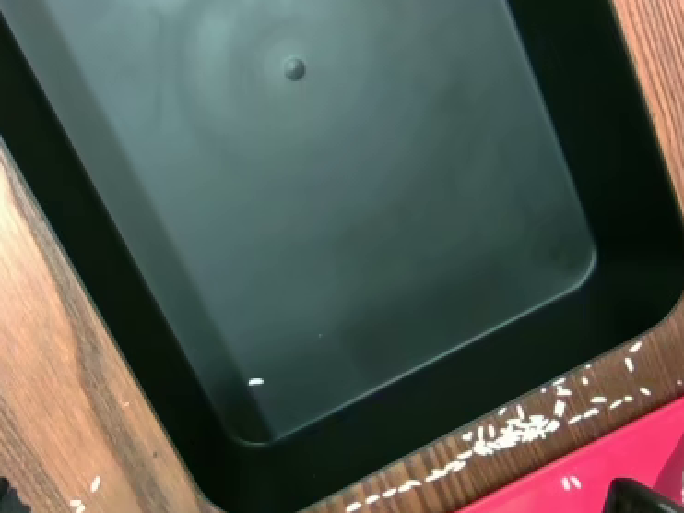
(1) what is distance of the black tray seen at <314, 205> to the camera
I need it in inches. Roughly is fine. Answer in JSON.
Solution: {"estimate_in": 9}
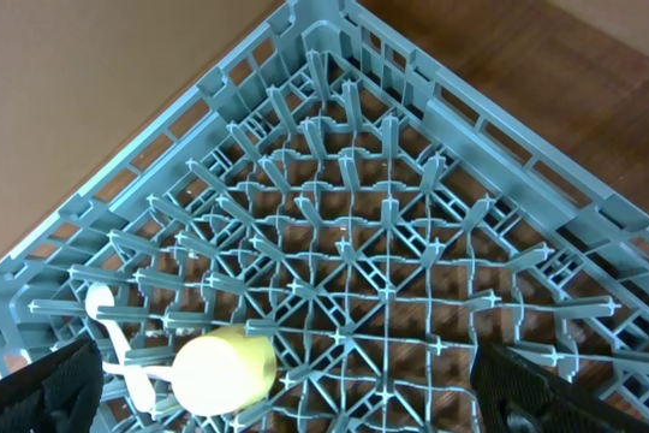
(2) what is distance of the dishwasher rack seen at <387, 242> to the camera
I need it in inches. Roughly is fine. Answer in JSON.
Solution: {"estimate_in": 15}
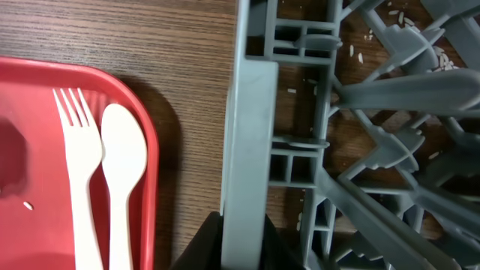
(3) what is distance of the white fork seen at <79, 165> to the camera
I need it in inches. Roughly is fine. Answer in JSON.
Solution: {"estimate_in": 6}
